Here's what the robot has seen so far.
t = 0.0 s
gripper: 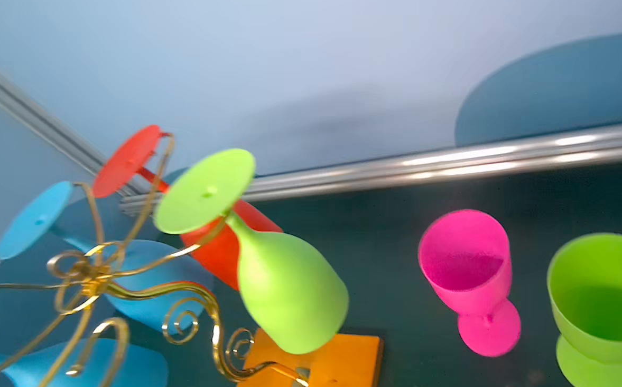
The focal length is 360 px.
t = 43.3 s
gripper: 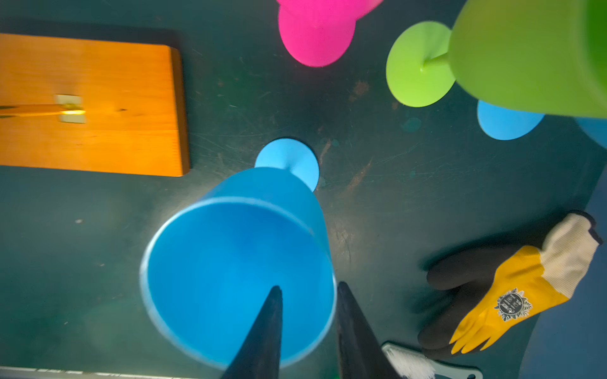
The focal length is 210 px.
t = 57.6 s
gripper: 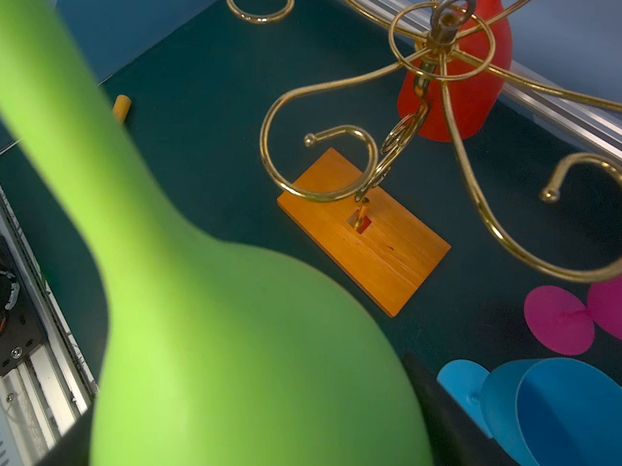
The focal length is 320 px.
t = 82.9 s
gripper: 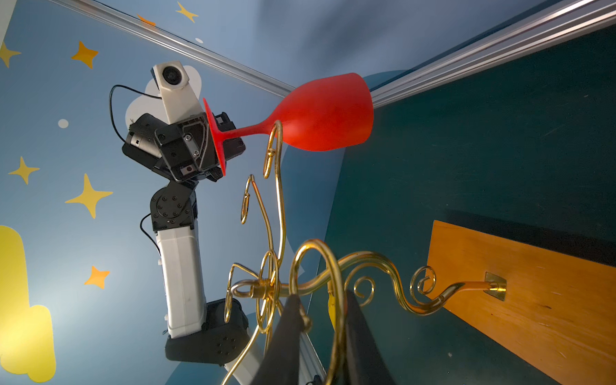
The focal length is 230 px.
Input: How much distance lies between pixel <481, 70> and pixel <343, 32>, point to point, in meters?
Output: 0.257 meters.
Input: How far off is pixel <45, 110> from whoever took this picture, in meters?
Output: 0.613 meters.
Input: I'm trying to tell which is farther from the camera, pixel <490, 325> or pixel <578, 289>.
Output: Pixel <490, 325>.
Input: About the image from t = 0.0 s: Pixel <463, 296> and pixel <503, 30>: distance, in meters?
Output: 0.286 meters.
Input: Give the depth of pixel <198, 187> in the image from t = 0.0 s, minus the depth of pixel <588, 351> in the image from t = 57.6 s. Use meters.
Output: -0.191 meters.
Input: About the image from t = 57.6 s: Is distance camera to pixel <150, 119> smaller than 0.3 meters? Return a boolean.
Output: False
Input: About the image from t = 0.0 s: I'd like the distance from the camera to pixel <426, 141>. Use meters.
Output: 0.551 meters.
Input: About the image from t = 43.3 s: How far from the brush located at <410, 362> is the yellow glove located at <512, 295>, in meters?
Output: 0.161 meters.
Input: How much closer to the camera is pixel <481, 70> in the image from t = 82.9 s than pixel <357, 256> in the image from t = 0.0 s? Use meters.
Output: 0.220 meters.
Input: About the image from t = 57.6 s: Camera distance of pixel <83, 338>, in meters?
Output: 0.435 meters.
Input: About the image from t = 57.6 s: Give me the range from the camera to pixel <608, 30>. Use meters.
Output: 0.431 meters.
